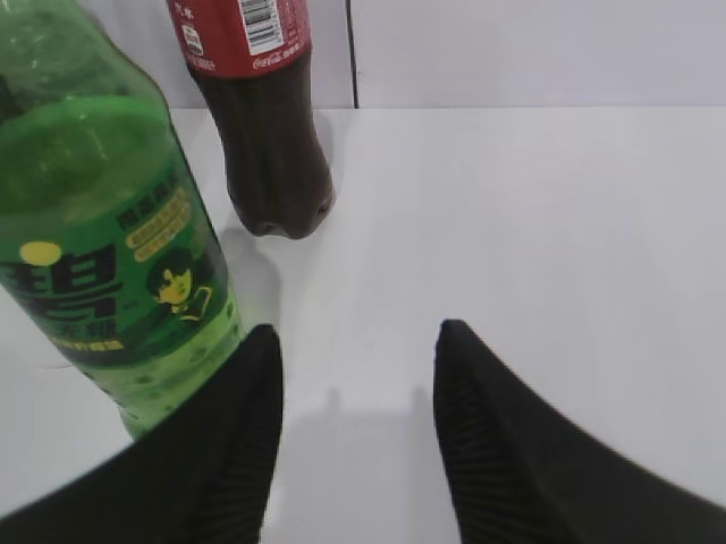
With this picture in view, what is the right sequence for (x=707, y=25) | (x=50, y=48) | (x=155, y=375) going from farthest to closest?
(x=707, y=25) → (x=155, y=375) → (x=50, y=48)

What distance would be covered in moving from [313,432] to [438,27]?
0.862 feet

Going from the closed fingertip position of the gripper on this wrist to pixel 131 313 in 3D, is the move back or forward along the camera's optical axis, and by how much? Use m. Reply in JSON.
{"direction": "forward", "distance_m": 0.031}

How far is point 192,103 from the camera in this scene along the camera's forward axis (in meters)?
0.425

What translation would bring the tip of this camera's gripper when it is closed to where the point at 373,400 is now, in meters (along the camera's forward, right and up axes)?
(0.133, 0.005, -0.043)

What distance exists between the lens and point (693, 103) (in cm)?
38.3

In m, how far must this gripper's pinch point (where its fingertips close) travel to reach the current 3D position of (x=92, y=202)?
0.072

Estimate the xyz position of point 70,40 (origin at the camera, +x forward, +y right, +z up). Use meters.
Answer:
(0.125, -0.066, 0.047)

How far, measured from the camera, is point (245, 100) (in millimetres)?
256

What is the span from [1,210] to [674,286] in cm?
28.8

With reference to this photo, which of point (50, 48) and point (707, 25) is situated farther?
point (707, 25)

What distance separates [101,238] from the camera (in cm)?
13.4

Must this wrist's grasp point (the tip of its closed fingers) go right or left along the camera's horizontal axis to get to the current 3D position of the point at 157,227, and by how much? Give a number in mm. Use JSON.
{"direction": "left", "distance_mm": 52}

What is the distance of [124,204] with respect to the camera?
13.3 centimetres

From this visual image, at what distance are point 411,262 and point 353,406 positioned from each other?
89 millimetres

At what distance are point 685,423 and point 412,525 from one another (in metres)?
0.124

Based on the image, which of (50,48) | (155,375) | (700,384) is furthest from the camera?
(700,384)

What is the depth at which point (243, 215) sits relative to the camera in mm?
317

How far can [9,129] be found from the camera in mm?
117

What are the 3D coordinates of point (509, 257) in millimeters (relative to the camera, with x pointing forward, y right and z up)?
(303, 79, -4)

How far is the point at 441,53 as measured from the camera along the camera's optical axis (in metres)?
0.375

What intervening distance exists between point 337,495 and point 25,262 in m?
0.153

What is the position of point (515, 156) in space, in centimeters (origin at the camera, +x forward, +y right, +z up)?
(36.0, 9.7, 6.1)

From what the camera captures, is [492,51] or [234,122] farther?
[492,51]

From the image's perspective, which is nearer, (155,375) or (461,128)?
(155,375)

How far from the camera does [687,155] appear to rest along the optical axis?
13.79 inches

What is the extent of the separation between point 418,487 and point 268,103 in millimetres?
181
